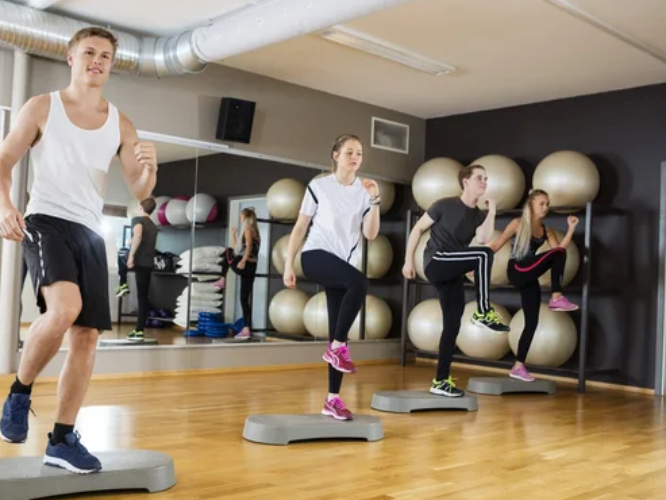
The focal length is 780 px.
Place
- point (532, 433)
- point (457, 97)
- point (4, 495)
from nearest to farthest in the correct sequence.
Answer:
point (4, 495) → point (532, 433) → point (457, 97)

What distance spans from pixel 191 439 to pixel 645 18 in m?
3.90

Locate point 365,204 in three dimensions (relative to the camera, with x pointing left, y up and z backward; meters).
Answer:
(-0.16, 0.23, -3.92)

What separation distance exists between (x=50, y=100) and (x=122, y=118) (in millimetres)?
247

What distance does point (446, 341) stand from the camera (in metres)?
4.83

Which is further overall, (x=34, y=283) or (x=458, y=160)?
(x=458, y=160)

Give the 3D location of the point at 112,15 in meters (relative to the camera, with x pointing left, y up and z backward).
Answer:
(1.51, 1.61, -5.32)

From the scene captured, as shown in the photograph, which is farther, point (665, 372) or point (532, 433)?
point (665, 372)

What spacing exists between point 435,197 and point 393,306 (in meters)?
1.29

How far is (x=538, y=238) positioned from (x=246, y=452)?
3526 millimetres

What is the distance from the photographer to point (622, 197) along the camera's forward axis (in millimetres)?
6721

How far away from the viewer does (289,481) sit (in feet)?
9.54

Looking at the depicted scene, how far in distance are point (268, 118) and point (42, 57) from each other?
6.74ft

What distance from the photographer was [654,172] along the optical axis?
21.4 feet

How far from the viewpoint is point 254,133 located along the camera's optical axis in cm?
668

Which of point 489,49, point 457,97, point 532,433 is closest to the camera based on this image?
point 532,433

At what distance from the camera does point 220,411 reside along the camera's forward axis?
14.5 ft

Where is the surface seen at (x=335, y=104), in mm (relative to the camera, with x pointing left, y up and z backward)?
(-25, 1370, -7384)

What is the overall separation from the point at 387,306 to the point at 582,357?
2114 millimetres

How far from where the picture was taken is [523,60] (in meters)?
6.10

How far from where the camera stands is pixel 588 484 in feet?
10.1

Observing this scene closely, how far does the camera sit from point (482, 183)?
4767mm

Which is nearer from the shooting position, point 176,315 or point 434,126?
point 176,315
